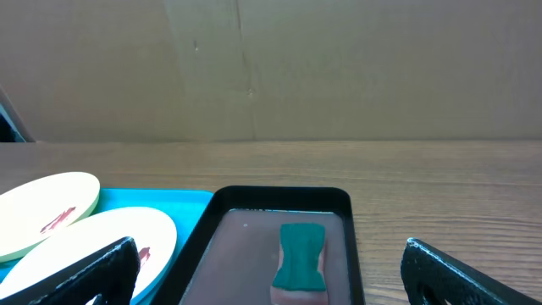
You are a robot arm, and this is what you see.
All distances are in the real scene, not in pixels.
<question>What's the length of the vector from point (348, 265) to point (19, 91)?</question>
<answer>The actual distance between point (348, 265) and point (19, 91) is close to 93.9cm.</answer>
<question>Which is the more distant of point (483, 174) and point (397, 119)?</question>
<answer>Out of point (483, 174) and point (397, 119), the one further from the camera is point (397, 119).</answer>
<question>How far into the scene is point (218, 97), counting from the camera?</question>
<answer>In this image, the depth of point (218, 97) is roughly 62.8cm.</answer>
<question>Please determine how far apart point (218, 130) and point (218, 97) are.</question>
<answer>Straight-line distance, point (218, 130) to point (218, 97): 8.2cm.</answer>
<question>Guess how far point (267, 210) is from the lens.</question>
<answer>The estimated depth of point (267, 210) from the camera is 40.7cm.</answer>
